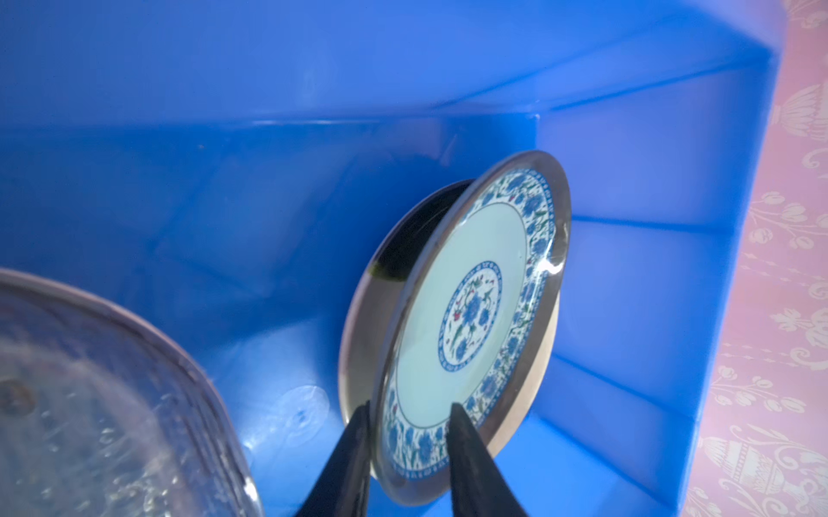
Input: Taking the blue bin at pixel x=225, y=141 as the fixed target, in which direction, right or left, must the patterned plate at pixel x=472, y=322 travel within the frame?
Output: left
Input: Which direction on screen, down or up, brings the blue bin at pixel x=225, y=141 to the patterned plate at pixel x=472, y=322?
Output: down
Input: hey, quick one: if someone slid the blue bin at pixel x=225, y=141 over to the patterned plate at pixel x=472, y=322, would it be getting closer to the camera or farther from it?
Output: farther
